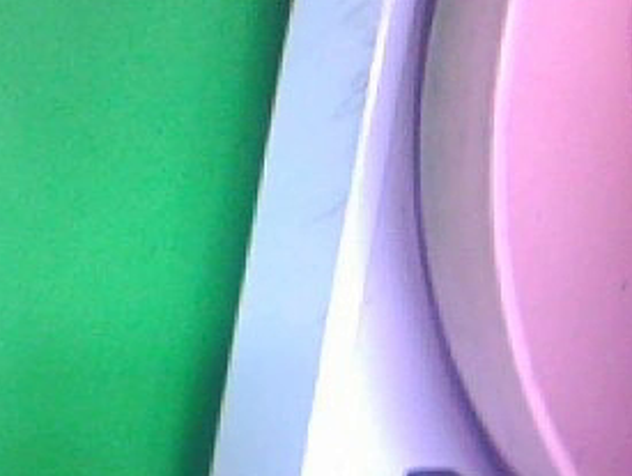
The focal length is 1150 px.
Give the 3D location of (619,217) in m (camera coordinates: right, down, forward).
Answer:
(0.066, -0.004, 0.266)

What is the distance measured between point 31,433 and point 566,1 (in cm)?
14.0

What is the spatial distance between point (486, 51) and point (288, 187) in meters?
0.054

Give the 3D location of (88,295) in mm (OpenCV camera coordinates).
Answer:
(-46, 12, 231)

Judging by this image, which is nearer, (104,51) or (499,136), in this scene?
(499,136)

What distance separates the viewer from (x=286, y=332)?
0.744 feet

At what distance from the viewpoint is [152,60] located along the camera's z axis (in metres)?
0.241

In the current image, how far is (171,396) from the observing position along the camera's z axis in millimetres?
248

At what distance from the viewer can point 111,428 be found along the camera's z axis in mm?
238

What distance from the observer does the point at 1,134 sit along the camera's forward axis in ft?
0.711

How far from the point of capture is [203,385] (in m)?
0.254

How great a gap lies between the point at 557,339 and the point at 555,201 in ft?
0.098

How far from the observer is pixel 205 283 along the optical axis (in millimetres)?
252

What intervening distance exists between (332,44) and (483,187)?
53 millimetres

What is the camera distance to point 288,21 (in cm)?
26.3

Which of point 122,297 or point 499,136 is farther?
point 122,297

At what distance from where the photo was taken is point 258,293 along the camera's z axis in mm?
235

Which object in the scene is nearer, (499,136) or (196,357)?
(499,136)

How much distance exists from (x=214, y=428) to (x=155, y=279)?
0.126 feet

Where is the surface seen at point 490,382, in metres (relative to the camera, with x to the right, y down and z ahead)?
(0.031, 0.026, 0.211)

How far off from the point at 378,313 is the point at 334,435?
2.6 cm
